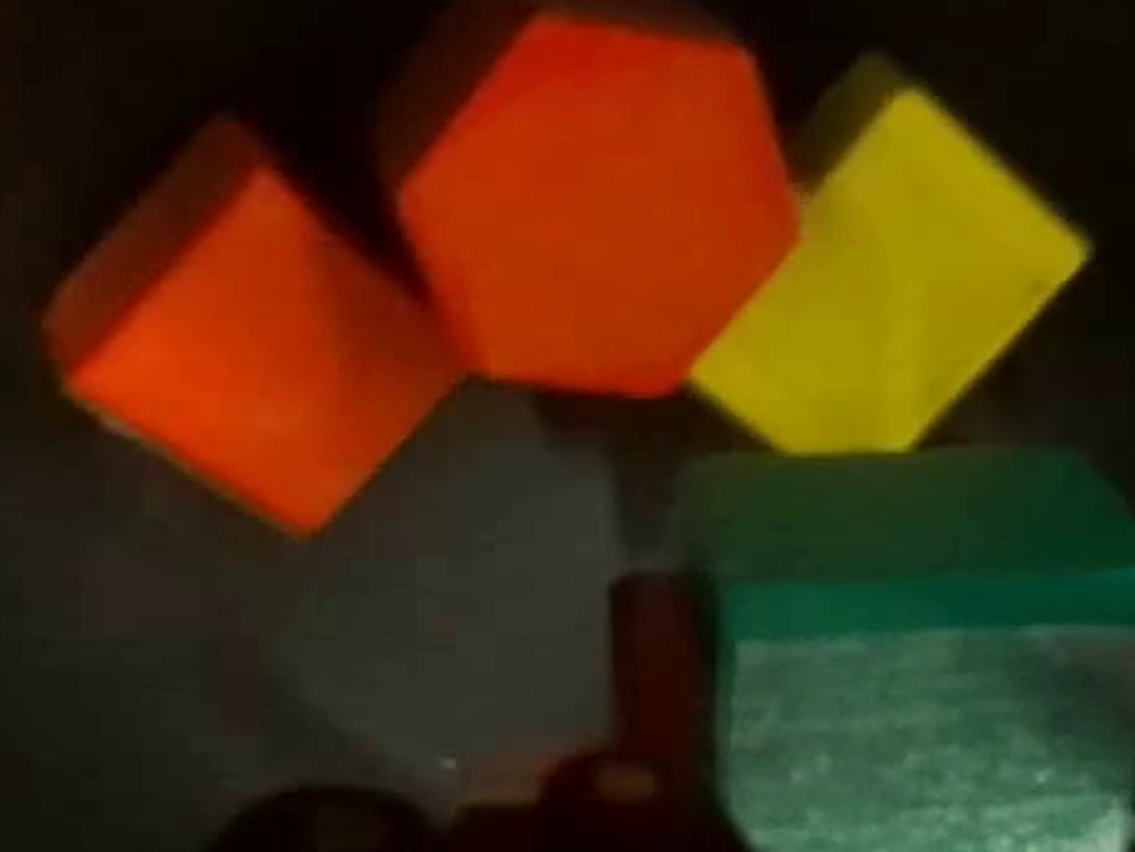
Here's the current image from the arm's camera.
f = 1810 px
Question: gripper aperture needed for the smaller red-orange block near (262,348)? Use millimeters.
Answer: 33 millimeters

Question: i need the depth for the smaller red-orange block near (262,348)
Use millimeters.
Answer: It's 169 millimeters away.

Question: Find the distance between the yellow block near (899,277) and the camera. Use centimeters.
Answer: Around 18.3 centimeters.

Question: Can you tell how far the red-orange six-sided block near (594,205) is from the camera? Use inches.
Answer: It's about 6.5 inches away.

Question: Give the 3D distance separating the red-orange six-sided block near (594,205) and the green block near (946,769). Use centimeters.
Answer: Around 6.0 centimeters.

